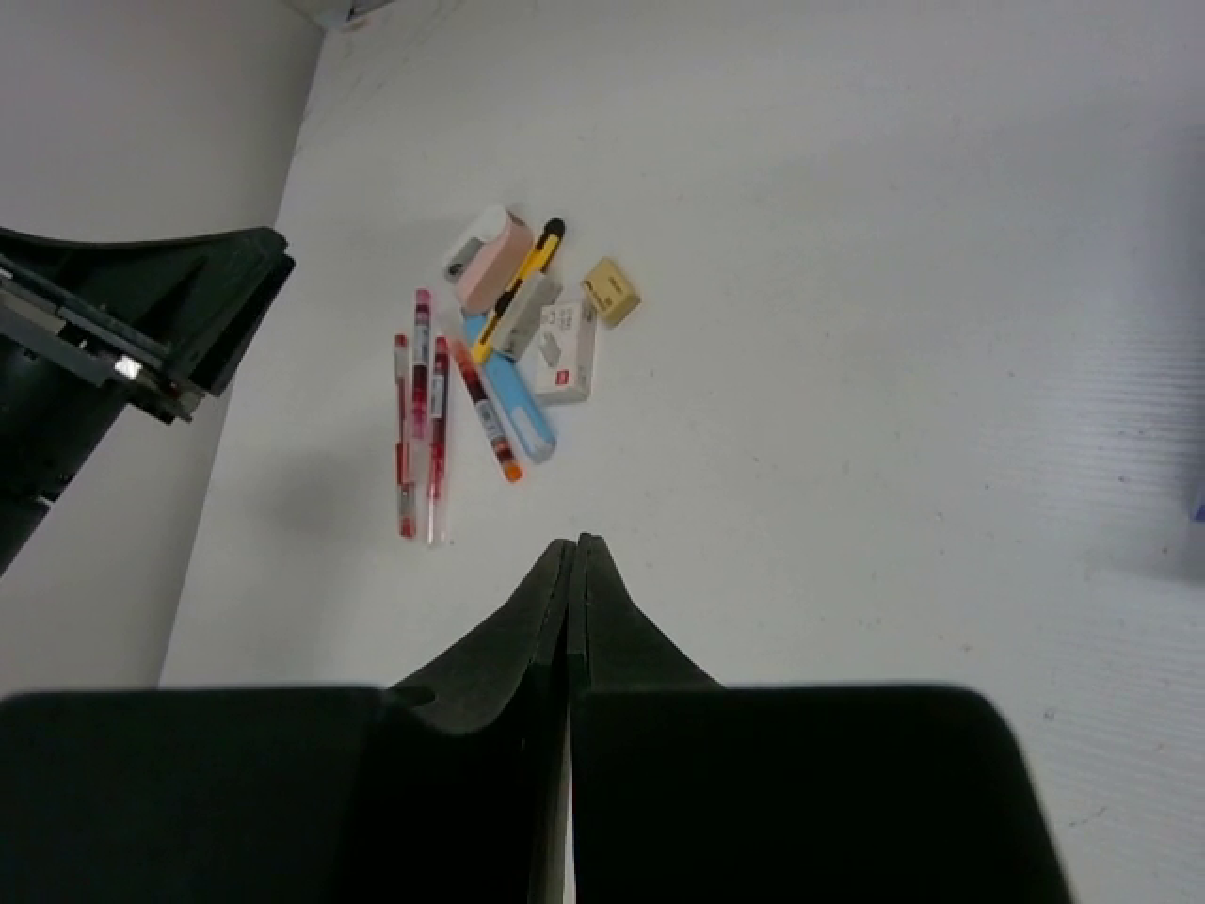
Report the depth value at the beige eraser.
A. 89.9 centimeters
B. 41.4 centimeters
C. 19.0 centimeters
B. 41.4 centimeters
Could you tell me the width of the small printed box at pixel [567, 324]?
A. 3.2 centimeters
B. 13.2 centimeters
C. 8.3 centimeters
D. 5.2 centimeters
A. 3.2 centimeters
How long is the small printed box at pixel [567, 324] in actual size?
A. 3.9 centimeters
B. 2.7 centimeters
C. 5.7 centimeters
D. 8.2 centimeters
C. 5.7 centimeters
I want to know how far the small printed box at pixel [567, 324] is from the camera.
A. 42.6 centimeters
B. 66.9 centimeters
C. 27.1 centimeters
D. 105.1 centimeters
A. 42.6 centimeters
